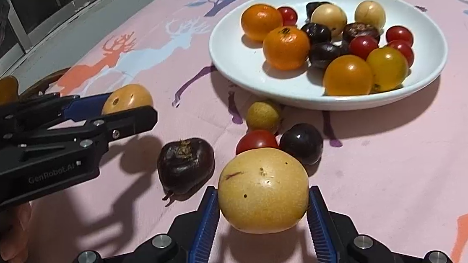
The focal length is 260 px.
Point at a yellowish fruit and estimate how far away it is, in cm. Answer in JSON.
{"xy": [263, 185], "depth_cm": 10.3}
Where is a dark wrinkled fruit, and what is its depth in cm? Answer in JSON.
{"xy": [186, 163], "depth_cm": 17.2}
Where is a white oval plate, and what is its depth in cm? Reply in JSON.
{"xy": [237, 58], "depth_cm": 26.8}
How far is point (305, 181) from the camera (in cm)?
10.9
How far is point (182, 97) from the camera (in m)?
0.259
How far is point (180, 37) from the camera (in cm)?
36.7
